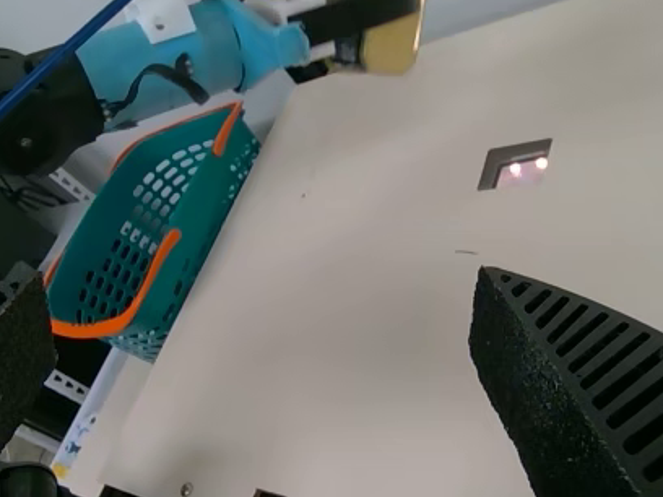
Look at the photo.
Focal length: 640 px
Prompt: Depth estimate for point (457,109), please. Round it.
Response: 70 centimetres

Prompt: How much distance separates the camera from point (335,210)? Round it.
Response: 72 centimetres

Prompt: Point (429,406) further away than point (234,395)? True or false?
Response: False

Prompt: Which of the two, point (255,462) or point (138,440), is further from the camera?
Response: Point (138,440)

